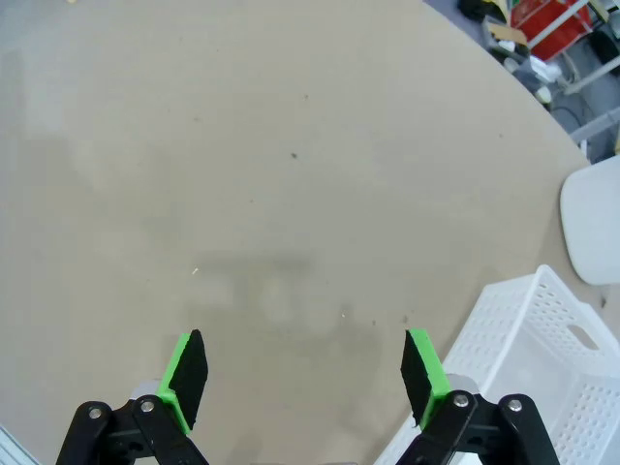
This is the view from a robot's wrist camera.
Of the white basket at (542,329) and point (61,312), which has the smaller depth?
point (61,312)
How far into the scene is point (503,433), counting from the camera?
3.1 in
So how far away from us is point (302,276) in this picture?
10.0 in
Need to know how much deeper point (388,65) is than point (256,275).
1.8 in
